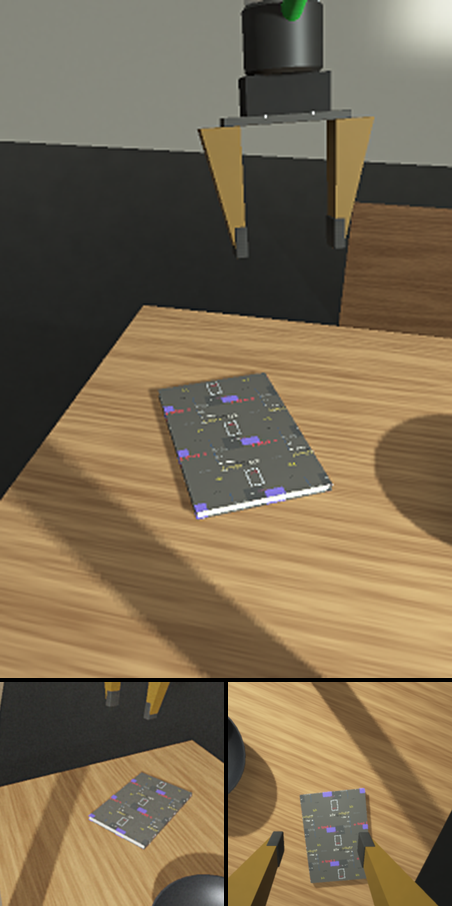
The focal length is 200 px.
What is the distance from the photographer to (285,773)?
42.0cm

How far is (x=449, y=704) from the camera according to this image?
423mm

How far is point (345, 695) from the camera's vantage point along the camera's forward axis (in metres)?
0.409

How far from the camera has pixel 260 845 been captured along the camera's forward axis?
435mm

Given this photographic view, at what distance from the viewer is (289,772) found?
0.420m

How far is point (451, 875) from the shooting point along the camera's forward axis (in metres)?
1.316

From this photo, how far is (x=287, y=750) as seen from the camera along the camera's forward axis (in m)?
0.415

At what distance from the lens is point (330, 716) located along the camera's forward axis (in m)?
0.412

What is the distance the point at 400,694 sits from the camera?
1.362 ft
